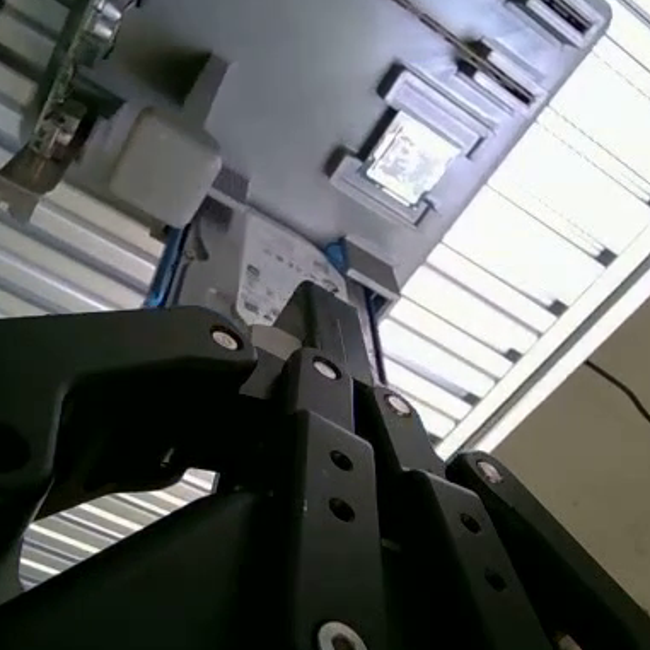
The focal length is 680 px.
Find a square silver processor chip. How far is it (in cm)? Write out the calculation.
Position in the image: (413, 154)
Opposite edges: (387, 192), (431, 129)
Span in the image = √((431 - 387)² + (192 - 129)²) = 77 px
True span ≈ 3.7 cm
Depth = focal length · true span / span in the image = 680 · 3.7 / 77 = 32.7 cm
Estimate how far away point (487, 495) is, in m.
0.110
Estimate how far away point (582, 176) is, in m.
0.359
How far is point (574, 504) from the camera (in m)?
1.596
